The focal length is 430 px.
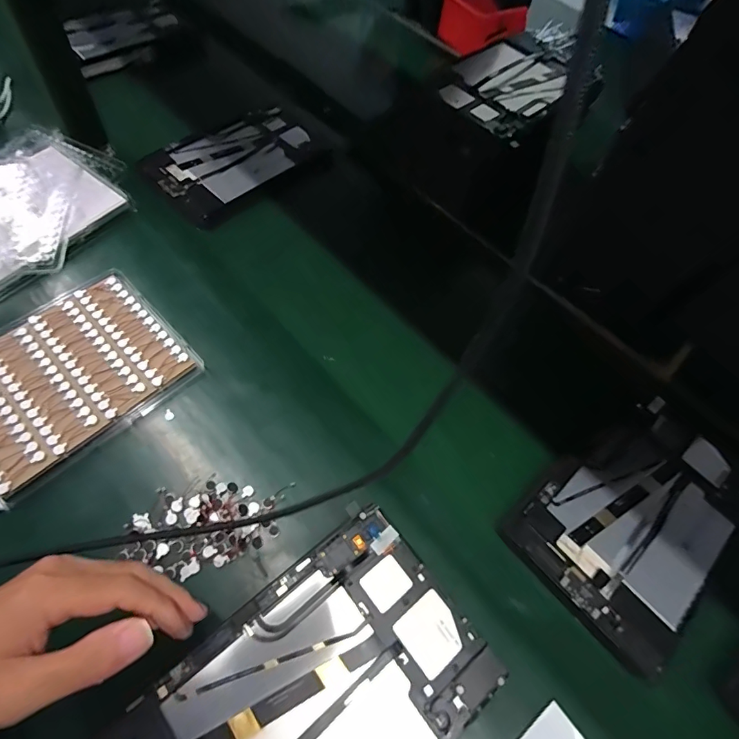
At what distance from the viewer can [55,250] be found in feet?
1.503

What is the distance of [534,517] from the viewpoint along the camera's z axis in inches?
16.03

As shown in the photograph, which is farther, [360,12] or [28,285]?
[360,12]

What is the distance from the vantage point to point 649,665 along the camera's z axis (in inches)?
14.37

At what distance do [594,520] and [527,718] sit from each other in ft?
0.562

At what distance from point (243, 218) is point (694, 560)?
611 mm

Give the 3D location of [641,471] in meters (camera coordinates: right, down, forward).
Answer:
(0.266, 0.100, 0.449)

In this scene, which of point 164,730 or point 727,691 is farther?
point 727,691

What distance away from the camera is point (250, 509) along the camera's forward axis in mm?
387

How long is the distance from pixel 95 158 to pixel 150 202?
0.095 m

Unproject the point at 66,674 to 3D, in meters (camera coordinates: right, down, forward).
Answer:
(-0.155, 0.155, 0.211)

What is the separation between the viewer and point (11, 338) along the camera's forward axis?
1.360 feet

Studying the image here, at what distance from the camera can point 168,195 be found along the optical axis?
1.832 feet

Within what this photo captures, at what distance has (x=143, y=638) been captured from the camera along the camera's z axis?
22.9 cm

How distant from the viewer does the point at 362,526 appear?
1.126ft

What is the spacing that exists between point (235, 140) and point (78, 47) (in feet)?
1.131

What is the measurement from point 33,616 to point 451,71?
2.300 feet

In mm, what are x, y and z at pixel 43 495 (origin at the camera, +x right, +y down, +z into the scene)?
(-295, 113, 371)

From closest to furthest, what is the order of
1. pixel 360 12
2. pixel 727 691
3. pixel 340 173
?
pixel 727 691 < pixel 340 173 < pixel 360 12

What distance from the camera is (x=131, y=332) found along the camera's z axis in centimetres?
43.6

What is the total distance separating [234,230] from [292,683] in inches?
19.30

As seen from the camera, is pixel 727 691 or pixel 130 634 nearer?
pixel 130 634

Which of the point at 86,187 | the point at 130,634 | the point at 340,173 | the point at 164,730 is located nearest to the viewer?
the point at 130,634
